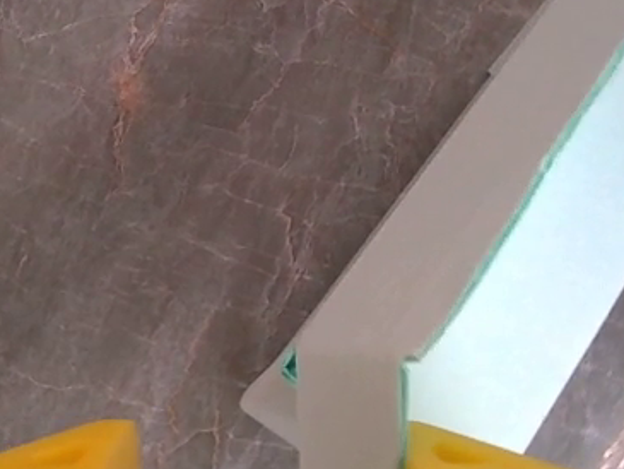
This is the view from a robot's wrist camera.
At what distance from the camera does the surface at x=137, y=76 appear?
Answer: 0.243 meters.
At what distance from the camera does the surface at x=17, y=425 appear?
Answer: 0.215 meters.
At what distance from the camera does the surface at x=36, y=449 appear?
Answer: 0.079 meters.
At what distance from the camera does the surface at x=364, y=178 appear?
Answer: 0.245 meters.
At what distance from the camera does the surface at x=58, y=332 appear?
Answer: 0.222 meters.
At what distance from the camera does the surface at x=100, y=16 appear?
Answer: 0.246 meters.
